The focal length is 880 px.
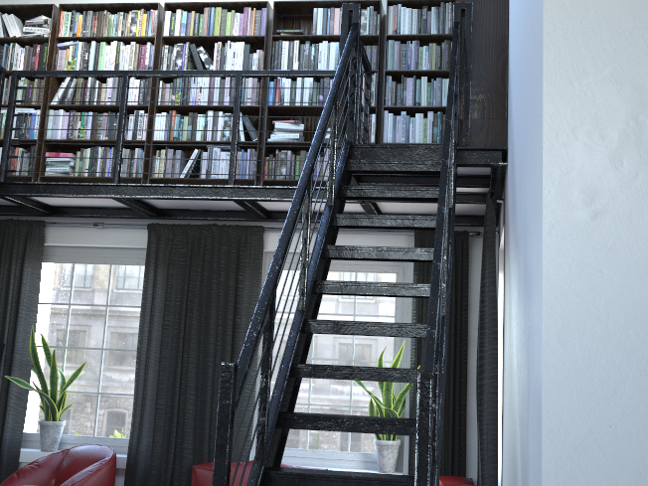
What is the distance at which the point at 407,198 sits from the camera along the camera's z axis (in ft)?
14.5

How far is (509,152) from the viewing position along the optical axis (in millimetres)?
4371

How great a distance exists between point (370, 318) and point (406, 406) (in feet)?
2.39

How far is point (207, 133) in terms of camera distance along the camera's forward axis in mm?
6822

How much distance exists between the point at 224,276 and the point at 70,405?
5.12ft

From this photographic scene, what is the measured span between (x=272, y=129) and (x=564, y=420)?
525 cm

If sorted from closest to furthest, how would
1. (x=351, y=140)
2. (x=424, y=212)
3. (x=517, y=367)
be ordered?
(x=517, y=367) → (x=351, y=140) → (x=424, y=212)

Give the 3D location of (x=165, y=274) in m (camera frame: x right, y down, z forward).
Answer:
(-1.23, 0.24, 6.91)

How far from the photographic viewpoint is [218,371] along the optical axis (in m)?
6.72

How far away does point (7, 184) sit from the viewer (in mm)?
6311

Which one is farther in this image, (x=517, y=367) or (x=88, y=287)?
(x=88, y=287)

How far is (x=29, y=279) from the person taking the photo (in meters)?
7.05

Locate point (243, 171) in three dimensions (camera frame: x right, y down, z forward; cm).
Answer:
(-62, -55, 673)

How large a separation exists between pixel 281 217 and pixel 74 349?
200cm

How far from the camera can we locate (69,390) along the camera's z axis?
23.5 feet

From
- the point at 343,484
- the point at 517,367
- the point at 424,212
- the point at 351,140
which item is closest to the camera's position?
the point at 343,484

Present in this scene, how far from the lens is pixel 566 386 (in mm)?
1951

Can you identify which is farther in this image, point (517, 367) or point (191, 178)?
point (191, 178)

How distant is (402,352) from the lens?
6253mm

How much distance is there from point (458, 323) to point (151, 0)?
370 cm

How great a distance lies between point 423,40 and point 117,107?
2481 mm

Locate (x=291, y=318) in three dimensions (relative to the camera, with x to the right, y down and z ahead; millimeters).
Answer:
(-250, 584, 6924)
